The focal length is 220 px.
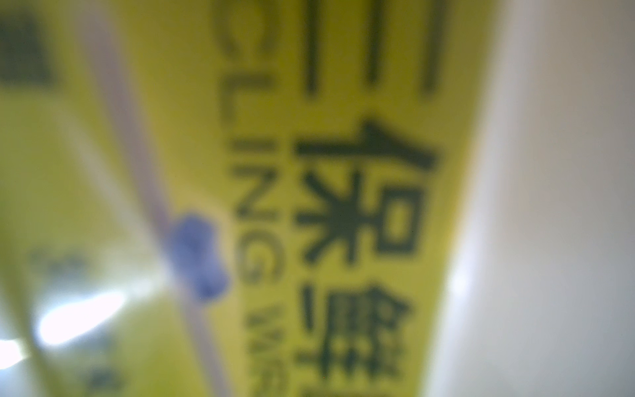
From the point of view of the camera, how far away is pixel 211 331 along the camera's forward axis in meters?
0.067

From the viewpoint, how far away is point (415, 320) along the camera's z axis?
0.047 meters

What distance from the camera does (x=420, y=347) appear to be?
51mm

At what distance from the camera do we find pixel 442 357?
2.14 inches

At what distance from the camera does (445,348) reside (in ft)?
0.172

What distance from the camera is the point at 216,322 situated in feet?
0.220

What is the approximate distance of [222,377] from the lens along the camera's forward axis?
70 mm
